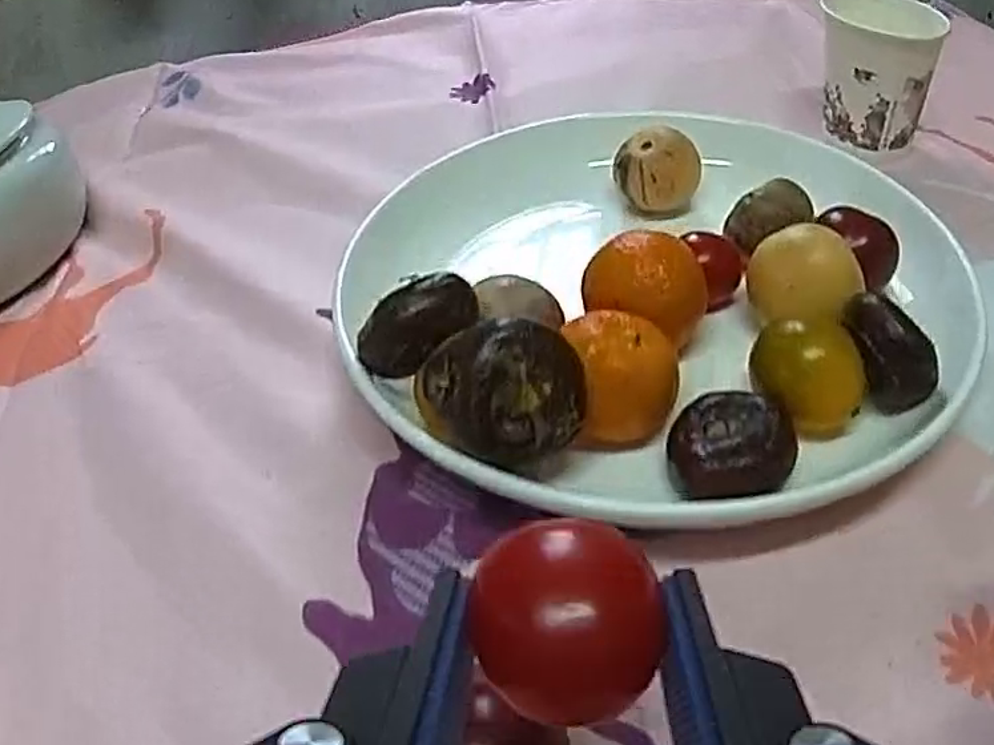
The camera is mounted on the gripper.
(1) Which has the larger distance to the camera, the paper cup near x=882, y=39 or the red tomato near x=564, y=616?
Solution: The paper cup
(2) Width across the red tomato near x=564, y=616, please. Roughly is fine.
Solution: 27 mm
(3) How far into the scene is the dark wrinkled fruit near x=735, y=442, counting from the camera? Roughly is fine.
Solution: 250 mm
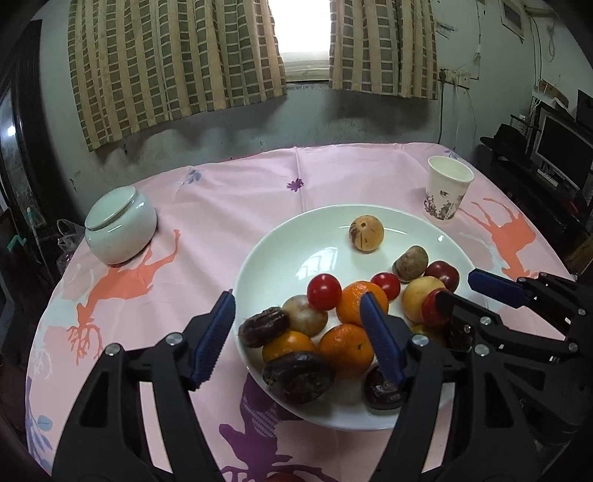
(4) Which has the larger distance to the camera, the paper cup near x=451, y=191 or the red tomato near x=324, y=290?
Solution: The paper cup
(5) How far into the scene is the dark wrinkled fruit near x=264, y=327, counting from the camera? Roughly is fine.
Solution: 155 mm
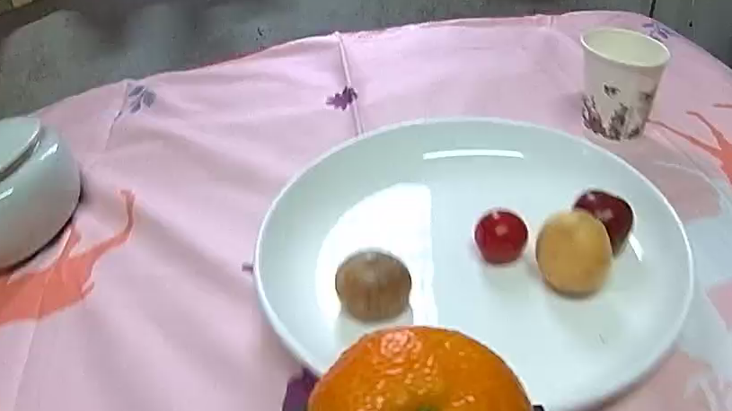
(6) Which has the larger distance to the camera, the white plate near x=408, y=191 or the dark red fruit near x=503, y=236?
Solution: The white plate
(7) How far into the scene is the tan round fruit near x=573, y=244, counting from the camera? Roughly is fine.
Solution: 291 mm
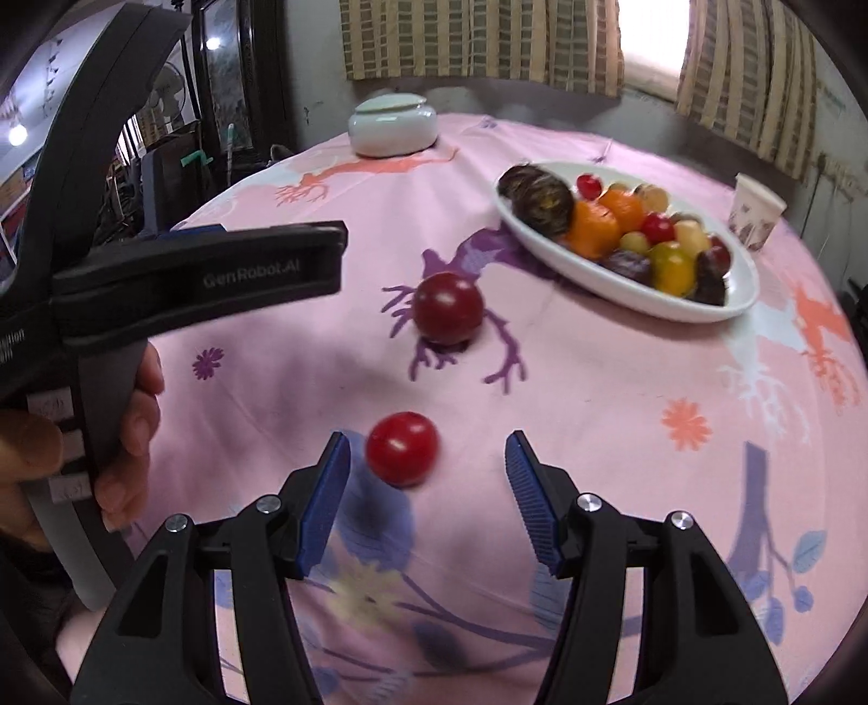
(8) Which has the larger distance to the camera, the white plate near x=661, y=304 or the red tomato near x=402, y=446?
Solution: The white plate
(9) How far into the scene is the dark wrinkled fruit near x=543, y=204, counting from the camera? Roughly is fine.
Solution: 195 mm
